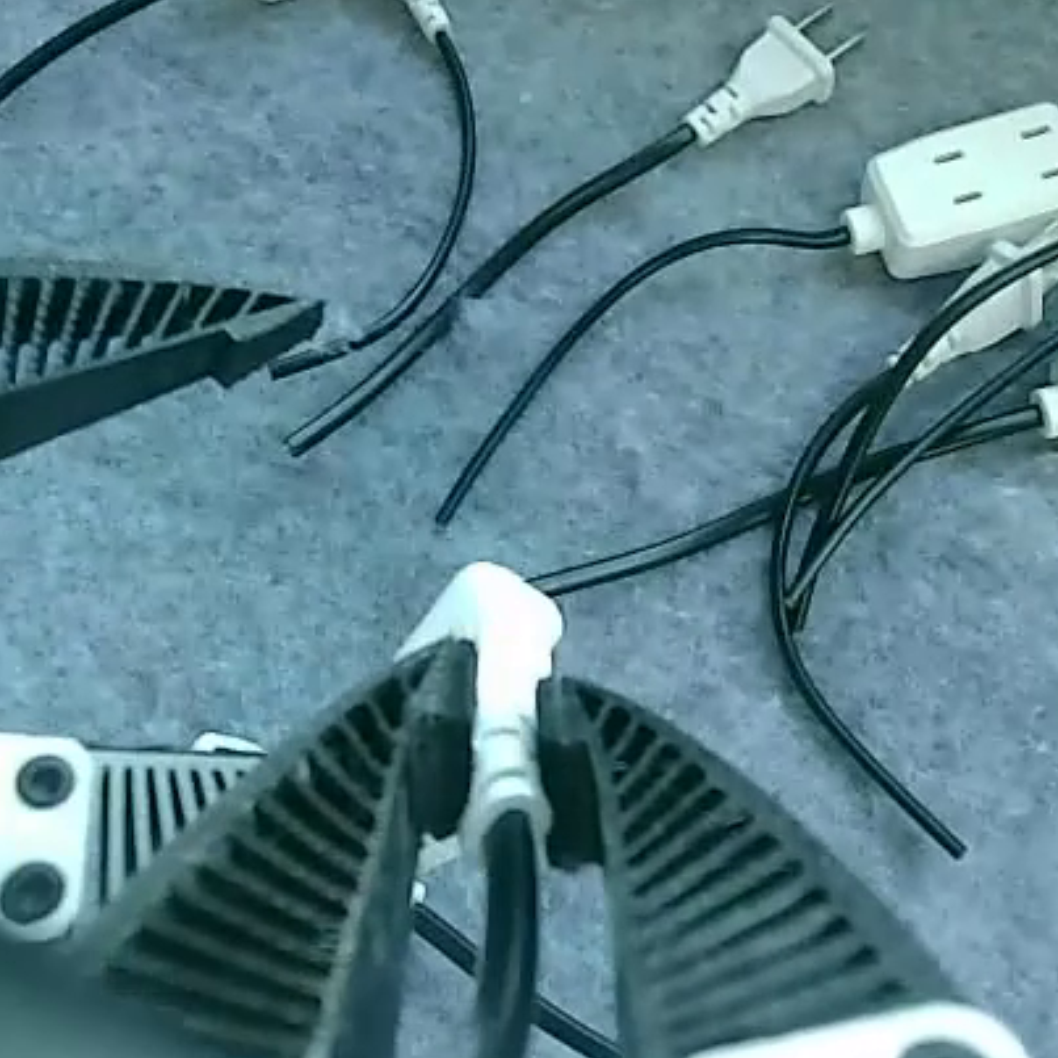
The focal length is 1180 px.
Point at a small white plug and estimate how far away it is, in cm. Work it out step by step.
Position in the image: (781, 74)
Edge pixels: (743, 55), (802, 106)
Apparent size = √((802 - 743)² + (106 - 55)²) = 78 px
Actual size ≈ 2.0 cm
Depth = focal length · actual size / apparent size = 1180 · 2.0 / 78 = 30.3 cm
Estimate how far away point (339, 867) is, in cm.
9.3
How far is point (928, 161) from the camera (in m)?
0.279
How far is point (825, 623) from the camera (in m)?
0.266
